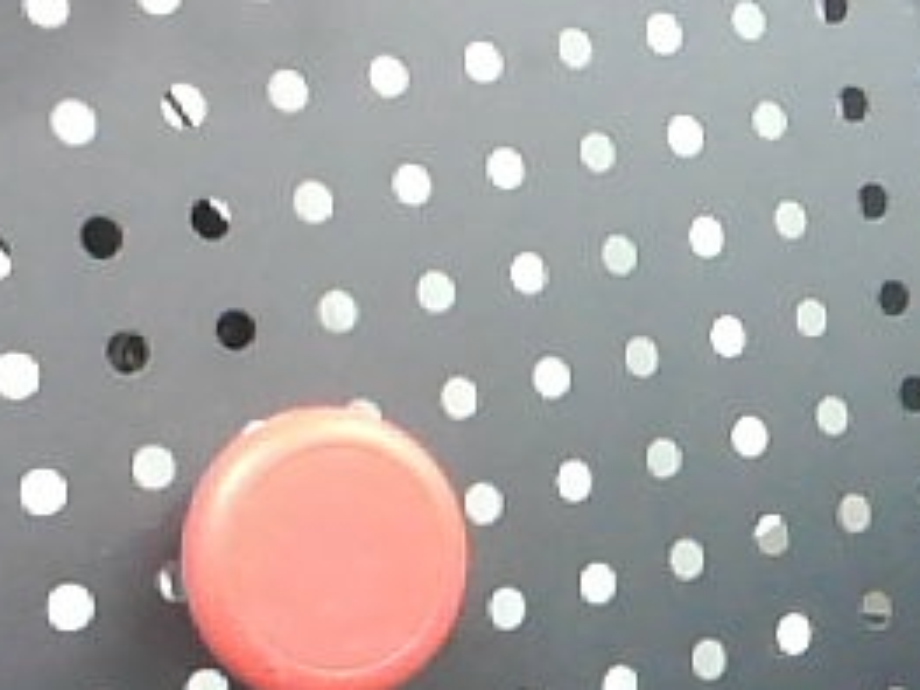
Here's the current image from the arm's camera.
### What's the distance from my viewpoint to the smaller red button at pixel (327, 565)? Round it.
9 inches.

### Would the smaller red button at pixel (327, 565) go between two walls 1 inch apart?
No.

